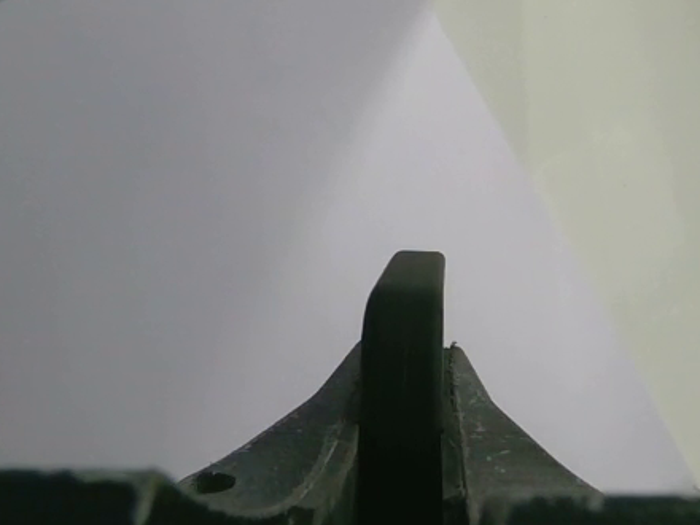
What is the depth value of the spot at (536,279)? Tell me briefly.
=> 89.1 cm, roughly.
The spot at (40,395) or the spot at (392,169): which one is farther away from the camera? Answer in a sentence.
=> The spot at (392,169) is farther.
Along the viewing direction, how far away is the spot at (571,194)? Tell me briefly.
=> 101.3 cm or so.
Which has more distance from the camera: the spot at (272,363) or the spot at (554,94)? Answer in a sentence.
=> It would be the spot at (554,94).
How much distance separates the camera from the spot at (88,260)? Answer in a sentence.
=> It's about 76.4 cm away.
